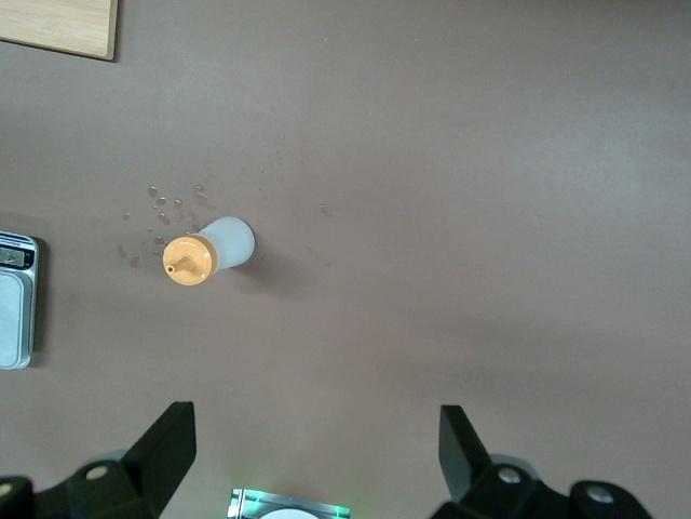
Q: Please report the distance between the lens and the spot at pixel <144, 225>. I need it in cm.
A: 60.1 cm
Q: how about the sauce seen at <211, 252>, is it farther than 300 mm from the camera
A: yes
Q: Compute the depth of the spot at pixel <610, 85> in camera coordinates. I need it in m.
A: 0.554 m
